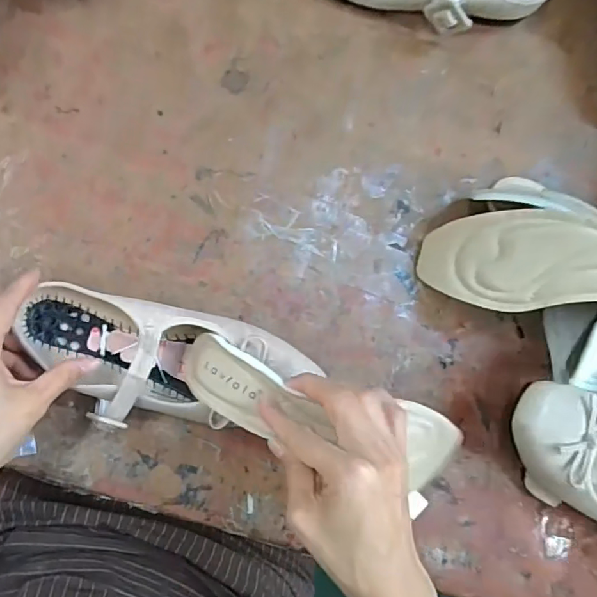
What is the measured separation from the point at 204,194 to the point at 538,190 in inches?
11.02

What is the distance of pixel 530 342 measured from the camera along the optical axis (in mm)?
495

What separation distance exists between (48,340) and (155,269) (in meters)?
0.10

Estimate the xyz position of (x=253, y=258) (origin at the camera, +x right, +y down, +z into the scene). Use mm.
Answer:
(-43, -31, 422)

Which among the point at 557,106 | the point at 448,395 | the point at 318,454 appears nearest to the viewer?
the point at 318,454

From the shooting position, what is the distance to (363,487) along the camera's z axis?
0.28 meters

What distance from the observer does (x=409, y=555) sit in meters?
0.30

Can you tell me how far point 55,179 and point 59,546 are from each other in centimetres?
30.5

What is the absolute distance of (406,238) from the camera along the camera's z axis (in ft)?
1.54

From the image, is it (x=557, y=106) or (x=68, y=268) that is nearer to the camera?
(x=68, y=268)

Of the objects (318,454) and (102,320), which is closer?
(318,454)

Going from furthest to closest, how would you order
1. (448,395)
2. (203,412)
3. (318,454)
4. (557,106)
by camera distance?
(557,106) → (448,395) → (203,412) → (318,454)

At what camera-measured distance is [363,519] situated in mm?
278

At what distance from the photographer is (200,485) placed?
0.39 m

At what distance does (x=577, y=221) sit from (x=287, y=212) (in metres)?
0.21

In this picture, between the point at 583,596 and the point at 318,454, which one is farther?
the point at 583,596

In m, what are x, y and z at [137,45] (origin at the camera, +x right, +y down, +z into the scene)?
(-0.135, -0.203, 0.407)

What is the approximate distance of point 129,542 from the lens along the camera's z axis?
0.40 m

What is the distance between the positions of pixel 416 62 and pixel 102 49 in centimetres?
26.9

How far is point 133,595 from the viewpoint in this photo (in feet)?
1.13

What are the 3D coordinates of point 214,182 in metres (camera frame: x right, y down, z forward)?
(-0.074, -0.095, 0.420)

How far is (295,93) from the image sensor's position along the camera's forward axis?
0.45 m

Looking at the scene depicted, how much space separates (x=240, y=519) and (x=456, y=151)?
373 millimetres
